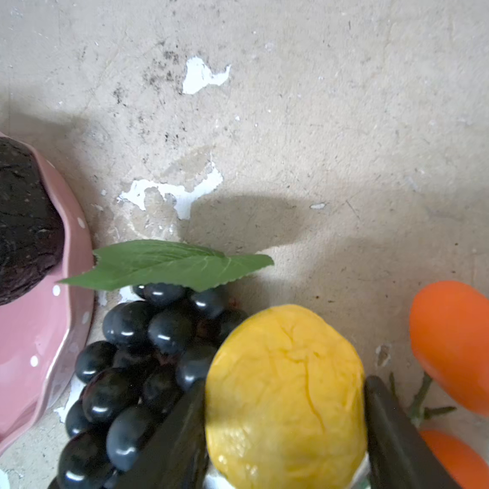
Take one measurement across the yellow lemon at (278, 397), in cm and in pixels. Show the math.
Actual size ≈ 4.7 cm
Edges: (205, 397), (363, 397)
Size in pixels = 363 - 205 = 158 px
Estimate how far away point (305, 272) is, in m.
0.14
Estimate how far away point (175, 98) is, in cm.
17.0
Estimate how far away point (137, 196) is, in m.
0.17
